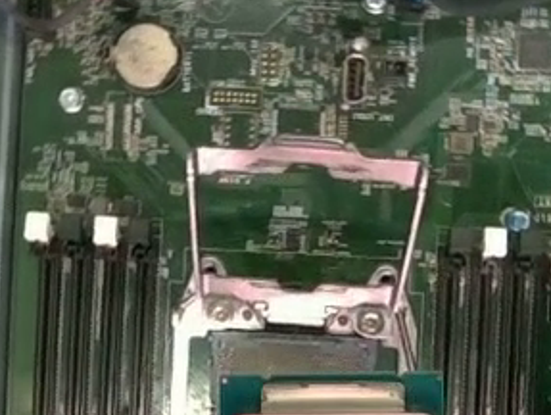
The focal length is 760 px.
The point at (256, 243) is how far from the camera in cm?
Approx. 24.4 cm

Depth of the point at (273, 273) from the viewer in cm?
Approx. 24.4 cm

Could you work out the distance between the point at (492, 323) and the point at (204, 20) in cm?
Approx. 13.3 cm

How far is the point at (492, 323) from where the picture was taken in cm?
Approx. 23.8 cm

